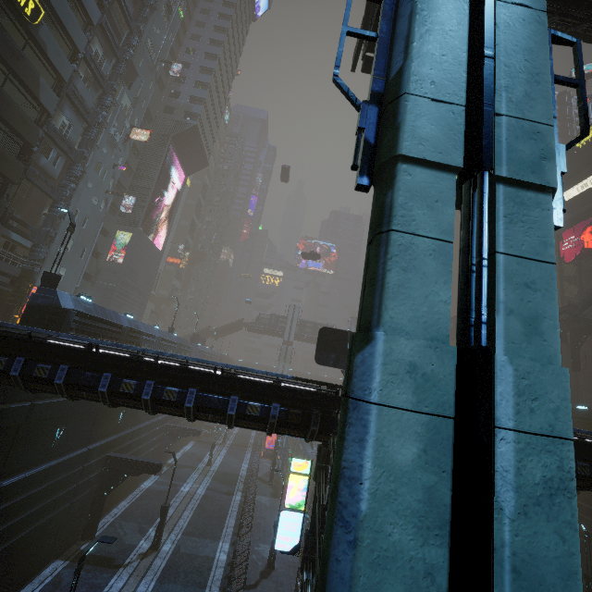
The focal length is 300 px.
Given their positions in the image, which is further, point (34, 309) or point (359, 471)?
point (34, 309)

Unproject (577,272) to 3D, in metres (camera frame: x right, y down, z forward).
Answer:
(41.39, -3.47, 43.50)

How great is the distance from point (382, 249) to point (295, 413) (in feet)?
25.3

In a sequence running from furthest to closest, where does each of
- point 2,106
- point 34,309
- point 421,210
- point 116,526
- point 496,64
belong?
1. point 116,526
2. point 2,106
3. point 34,309
4. point 496,64
5. point 421,210

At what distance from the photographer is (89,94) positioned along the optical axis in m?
28.7

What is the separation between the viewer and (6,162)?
19156 mm

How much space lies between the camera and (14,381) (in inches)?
361

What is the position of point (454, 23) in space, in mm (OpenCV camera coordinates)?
(2117, -3635, 3949)

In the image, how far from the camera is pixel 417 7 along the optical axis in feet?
13.0

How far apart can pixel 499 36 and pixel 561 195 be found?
2.30 m

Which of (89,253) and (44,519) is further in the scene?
(89,253)

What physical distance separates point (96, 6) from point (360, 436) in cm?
3637

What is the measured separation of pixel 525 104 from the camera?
370 cm

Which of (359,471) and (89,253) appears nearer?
(359,471)

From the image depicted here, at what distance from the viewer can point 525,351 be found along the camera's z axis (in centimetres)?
294

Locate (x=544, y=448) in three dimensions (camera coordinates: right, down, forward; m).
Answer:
(2.24, 1.37, 2.67)

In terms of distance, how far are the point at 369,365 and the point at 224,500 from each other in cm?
3174

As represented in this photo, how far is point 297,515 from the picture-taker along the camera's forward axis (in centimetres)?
1121

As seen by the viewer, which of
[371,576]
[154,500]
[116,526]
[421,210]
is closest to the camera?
[371,576]

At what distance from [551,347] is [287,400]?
775 centimetres

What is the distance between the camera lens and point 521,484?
258 cm

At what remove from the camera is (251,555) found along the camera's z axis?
20.2m

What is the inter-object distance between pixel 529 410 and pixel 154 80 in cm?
5129
